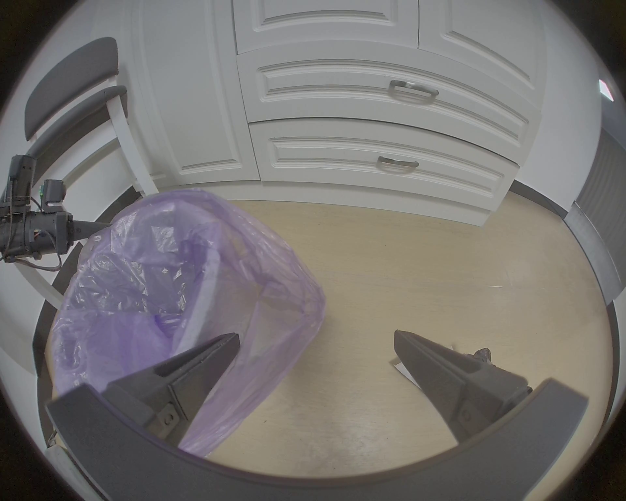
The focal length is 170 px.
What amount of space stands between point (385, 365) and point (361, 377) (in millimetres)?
48

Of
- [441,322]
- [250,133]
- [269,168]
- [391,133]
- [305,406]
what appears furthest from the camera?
[269,168]

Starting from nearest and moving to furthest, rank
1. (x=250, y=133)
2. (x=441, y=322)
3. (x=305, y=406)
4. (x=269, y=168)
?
1. (x=305, y=406)
2. (x=441, y=322)
3. (x=250, y=133)
4. (x=269, y=168)

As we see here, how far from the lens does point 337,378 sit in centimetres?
23.9

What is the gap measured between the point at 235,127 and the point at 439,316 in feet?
2.248

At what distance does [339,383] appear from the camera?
234 mm

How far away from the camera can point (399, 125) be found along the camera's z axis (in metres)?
0.313

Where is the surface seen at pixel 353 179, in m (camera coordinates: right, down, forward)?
(0.115, -0.207, 0.455)

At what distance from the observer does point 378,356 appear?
0.257m

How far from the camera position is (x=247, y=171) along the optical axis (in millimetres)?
488

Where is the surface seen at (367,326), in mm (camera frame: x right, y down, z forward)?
(103, 142, 296)

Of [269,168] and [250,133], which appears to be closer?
[250,133]

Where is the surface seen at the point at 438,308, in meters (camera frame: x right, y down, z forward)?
(0.271, 0.123, 0.303)

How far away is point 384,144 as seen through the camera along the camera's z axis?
14.26 inches

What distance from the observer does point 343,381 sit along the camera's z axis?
235mm

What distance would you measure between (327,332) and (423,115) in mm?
513

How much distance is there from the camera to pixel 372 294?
33.9 cm

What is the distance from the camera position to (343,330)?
294 millimetres

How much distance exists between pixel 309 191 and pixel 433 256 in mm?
411

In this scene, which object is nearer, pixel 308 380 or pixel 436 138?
pixel 308 380

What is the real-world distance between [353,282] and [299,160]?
1.172 feet

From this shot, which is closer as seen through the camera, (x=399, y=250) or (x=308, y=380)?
(x=308, y=380)

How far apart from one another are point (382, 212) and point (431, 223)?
170 mm
